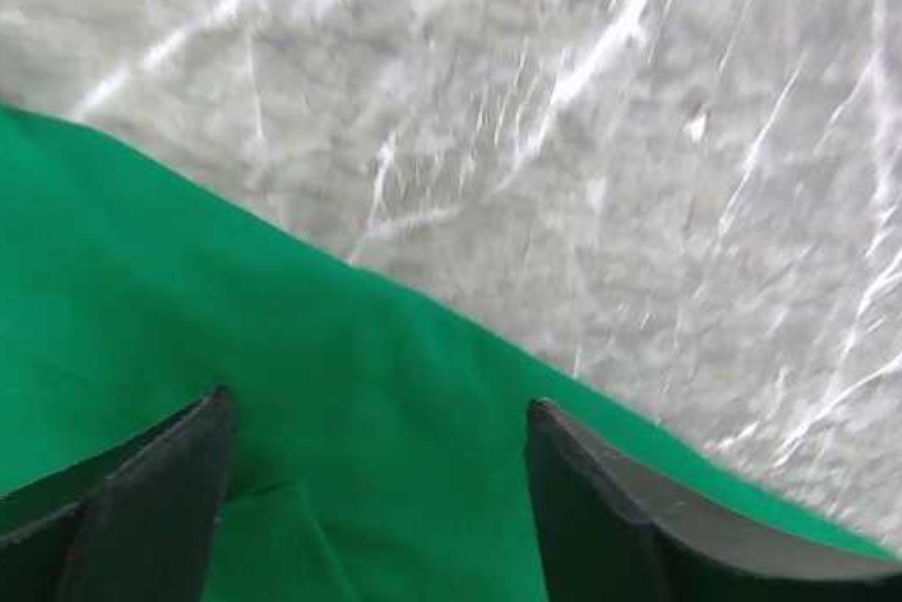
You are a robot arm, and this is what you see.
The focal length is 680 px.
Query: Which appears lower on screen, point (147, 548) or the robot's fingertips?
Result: point (147, 548)
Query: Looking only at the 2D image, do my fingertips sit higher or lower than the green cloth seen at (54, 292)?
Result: lower
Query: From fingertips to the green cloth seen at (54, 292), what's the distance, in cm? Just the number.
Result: 7.1
